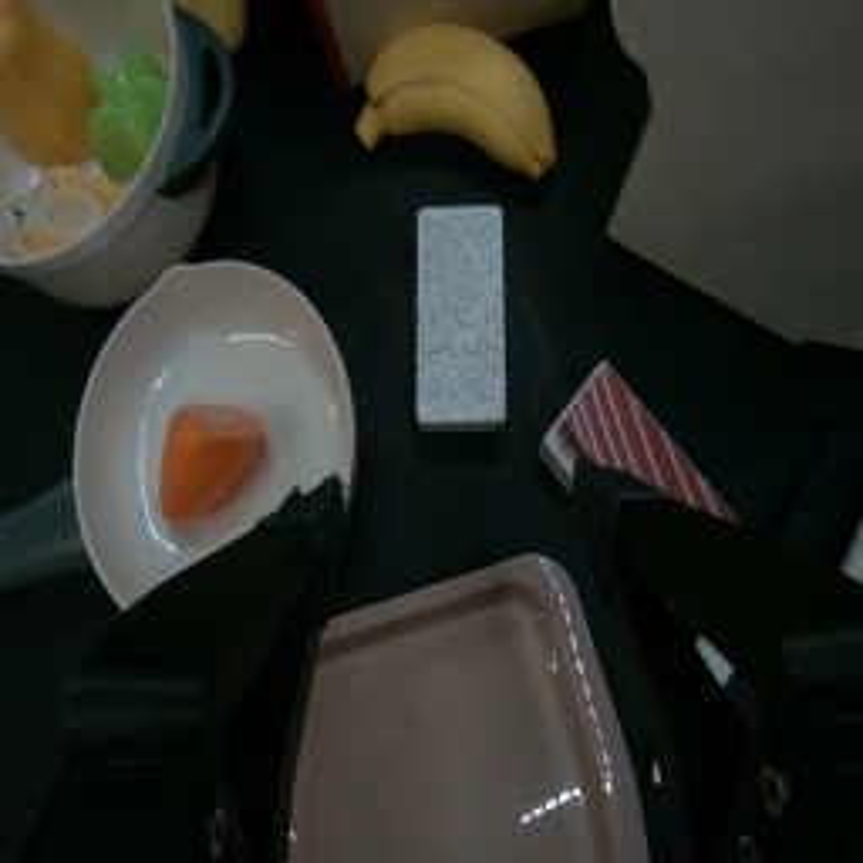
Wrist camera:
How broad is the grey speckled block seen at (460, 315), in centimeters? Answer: 3.2
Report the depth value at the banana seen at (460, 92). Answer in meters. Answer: 0.200
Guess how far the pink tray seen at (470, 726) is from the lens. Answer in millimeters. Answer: 186
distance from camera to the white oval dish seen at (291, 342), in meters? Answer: 0.205
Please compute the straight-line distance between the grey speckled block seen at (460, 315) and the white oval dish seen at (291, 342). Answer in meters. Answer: 0.066
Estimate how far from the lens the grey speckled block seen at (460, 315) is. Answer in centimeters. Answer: 19.7
